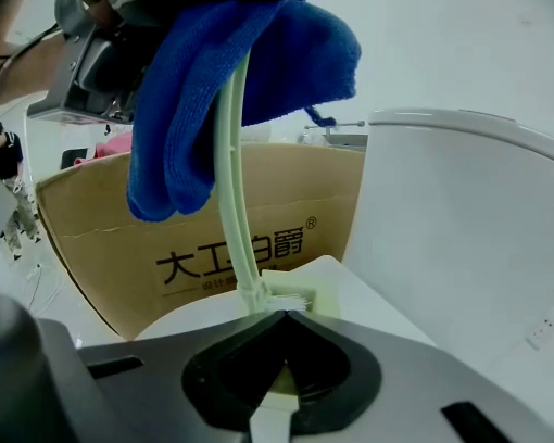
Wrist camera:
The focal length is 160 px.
The estimated depth of the spot at pixel <340, 137> from the camera is 553 mm.
The camera is separated from the spot at pixel <359, 260> by 315 mm.
The spot at pixel <278, 168> is at a depth of 329 mm.
The scene depth at the spot at pixel <170, 299> is 315 mm.
